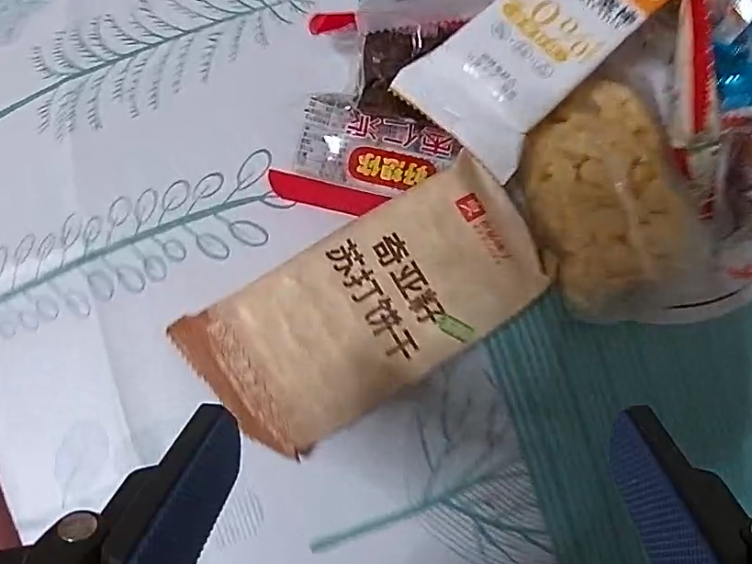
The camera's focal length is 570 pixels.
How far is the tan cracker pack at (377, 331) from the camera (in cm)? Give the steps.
Physical size ≈ 5.9 cm
Edge pixels: (322, 240), (410, 386)
Apparent size = √((410 - 322)² + (386 - 240)²) = 170 px
Depth = focal length × physical size / apparent size = 570 × 5.9 / 170 = 19.8 cm
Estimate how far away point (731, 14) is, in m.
0.247
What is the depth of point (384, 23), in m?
0.201
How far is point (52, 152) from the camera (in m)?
0.203
